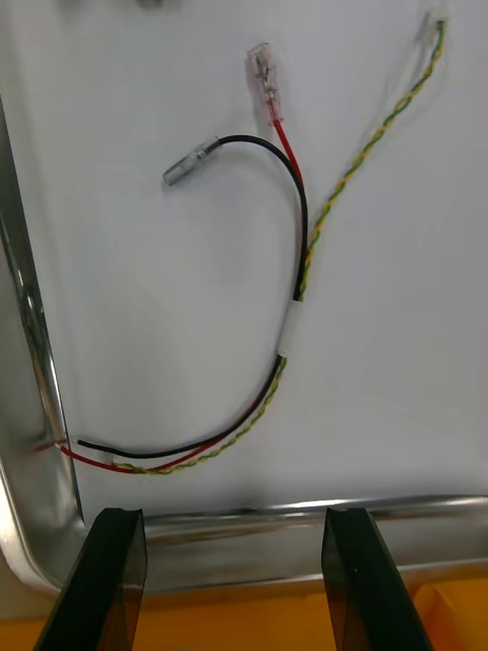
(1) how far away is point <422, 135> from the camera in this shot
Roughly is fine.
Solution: The camera is 14 cm from point <422, 135>.
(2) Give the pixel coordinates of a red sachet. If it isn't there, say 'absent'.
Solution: absent
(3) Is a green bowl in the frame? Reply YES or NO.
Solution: NO
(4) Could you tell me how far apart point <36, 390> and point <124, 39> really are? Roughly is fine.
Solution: It comes to 13 cm.
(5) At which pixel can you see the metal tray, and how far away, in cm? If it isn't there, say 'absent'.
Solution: <32, 386>, 15 cm
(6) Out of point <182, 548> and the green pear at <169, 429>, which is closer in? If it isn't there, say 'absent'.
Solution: absent
